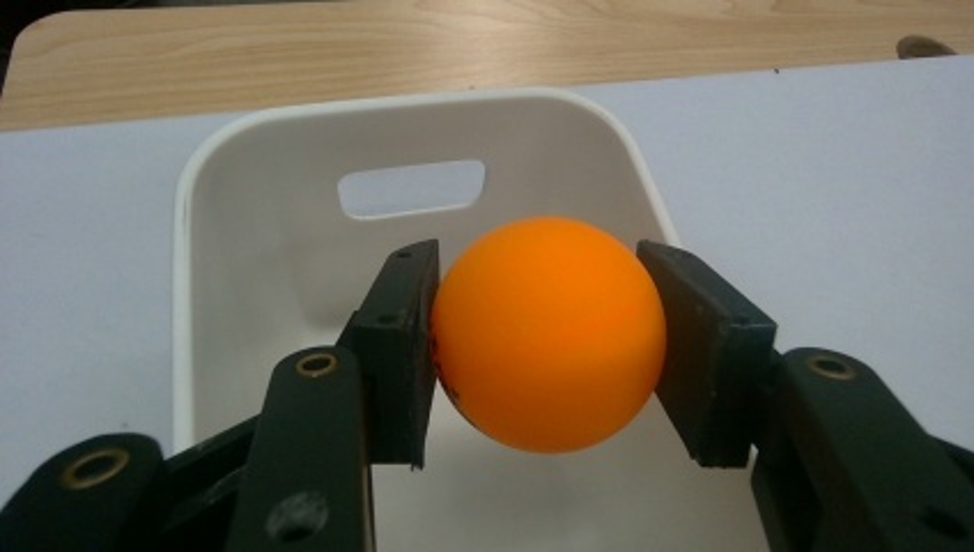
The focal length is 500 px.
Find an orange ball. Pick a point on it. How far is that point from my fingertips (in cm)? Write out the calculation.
Where the fingertips would meet: pixel (531, 285), depth ≈ 11.2 cm
Orange ball: pixel (550, 323), depth ≈ 7.8 cm
Forward = object depth - fingertip depth = 7.8 - 11.2 = -3.4 cm
Right of the fingertips ≈ 0.0 cm
Down from the fingertips ≈ 0.5 cm
Straight-line distance = sqrt(forward^2 + right^2 + down^2) = sqrt((-3.4)^2 + 0.0^2 + 0.5^2) = 3.4 cm
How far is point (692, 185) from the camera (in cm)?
24.2
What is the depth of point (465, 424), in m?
0.176
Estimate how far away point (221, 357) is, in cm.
10.0
